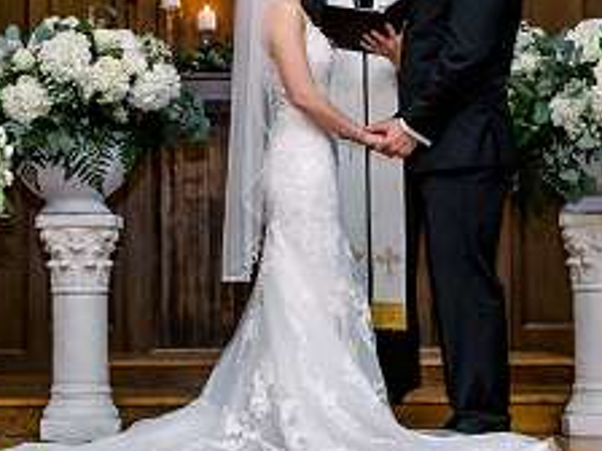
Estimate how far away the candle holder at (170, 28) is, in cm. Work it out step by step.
Edge pixels: (170, 9), (173, 49)
Physical size ≈ 17.2 cm
Size in the image = √((173 - 170)² + (49 - 9)²) = 40 px
Focal length ≈ 2290 px
Depth = focal length × physical size / size in the image = 2290 × 17.2 / 40 = 984.7 cm
